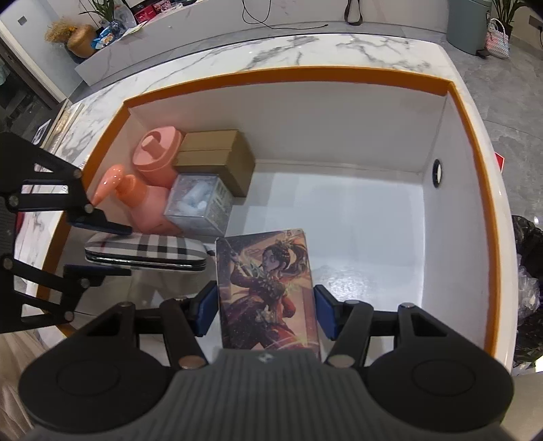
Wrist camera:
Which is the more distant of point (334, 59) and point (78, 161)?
Point (78, 161).

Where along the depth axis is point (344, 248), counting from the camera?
21.2cm.

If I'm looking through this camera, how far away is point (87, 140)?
44.4cm.

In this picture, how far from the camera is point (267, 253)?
14.4cm.

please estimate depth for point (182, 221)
22.3cm.

